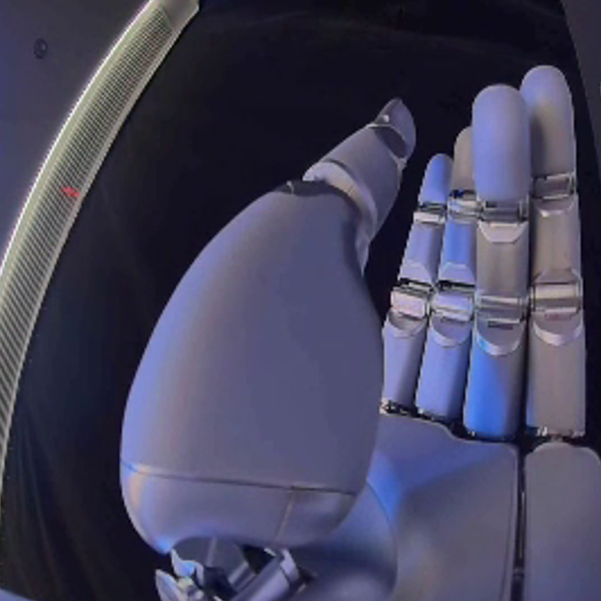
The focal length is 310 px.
**Pick the farther one: the spot at pixel [102, 107] or the spot at pixel [177, 28].**
the spot at pixel [177, 28]

**Say which is more distant from the camera: the spot at pixel [184, 14] or the spot at pixel [163, 242].**
the spot at pixel [184, 14]

**What's the z-distance of the spot at pixel [147, 35] from the camera?**
159 cm

**What's the distance to the spot at pixel [141, 39] from the camera position?**
156 cm

**what depth is the spot at pixel [123, 12] at**
147 cm

**How far is the spot at pixel [102, 107] away from the spot at pixel [184, 14]?**
91 cm

